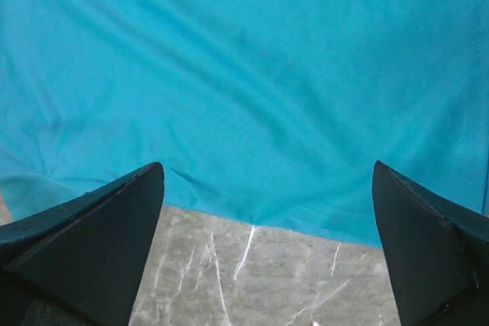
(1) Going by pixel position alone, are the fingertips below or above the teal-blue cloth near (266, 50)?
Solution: below
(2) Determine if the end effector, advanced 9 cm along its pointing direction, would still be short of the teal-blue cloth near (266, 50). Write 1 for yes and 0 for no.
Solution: 1
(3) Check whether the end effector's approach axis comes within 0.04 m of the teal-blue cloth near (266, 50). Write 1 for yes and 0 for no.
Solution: 0
